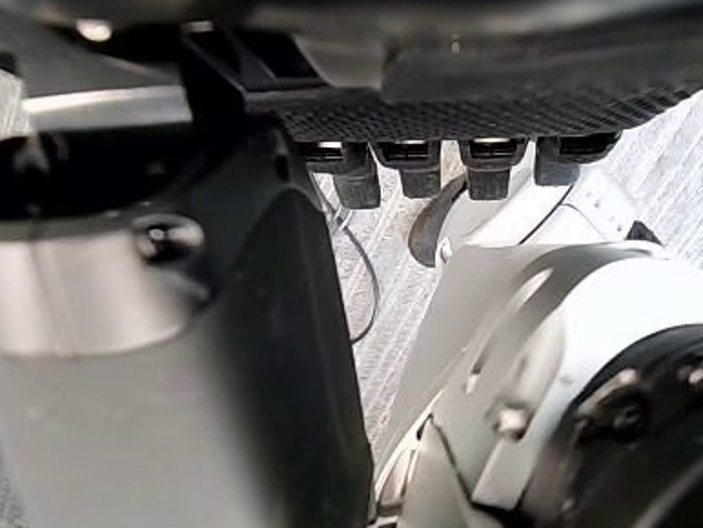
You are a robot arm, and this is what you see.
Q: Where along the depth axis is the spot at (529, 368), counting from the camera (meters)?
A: Approx. 0.100 m.
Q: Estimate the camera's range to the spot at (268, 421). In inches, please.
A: Approx. 2.0 in.
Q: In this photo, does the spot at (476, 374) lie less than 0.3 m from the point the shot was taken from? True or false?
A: True.
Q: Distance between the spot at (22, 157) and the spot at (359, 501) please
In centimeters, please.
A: Approx. 5.1 cm.
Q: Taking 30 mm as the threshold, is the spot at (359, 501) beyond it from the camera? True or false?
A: True.
